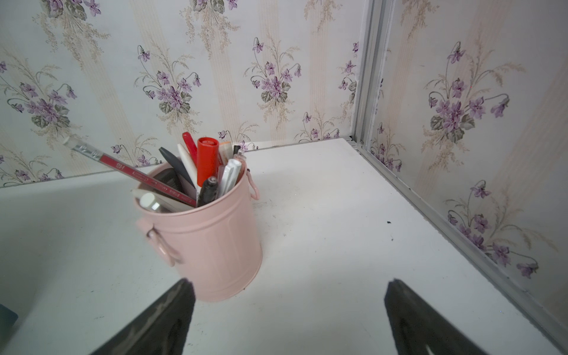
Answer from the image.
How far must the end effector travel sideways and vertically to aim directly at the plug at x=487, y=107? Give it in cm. not visible
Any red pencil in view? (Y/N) Y
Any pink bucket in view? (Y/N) Y
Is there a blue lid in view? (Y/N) N
